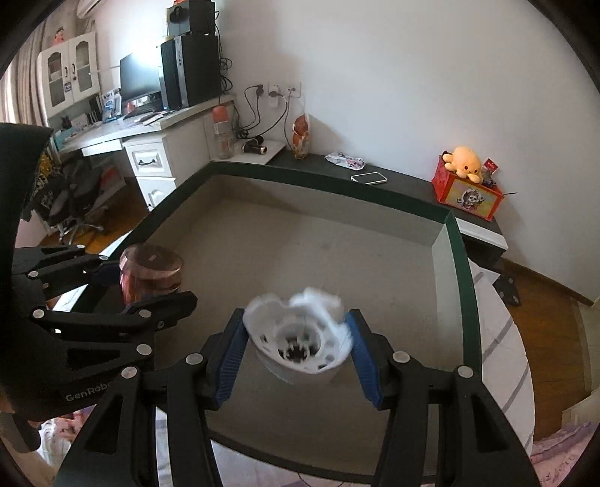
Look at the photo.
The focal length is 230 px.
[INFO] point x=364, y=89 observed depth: 80.9 centimetres
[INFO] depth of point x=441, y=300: 17.1 centimetres
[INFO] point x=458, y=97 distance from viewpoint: 65.4 centimetres
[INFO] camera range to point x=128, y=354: 7.1 centimetres
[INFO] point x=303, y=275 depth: 20.2 centimetres
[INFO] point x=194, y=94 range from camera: 76.6 centimetres
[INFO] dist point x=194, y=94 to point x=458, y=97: 119.0 centimetres
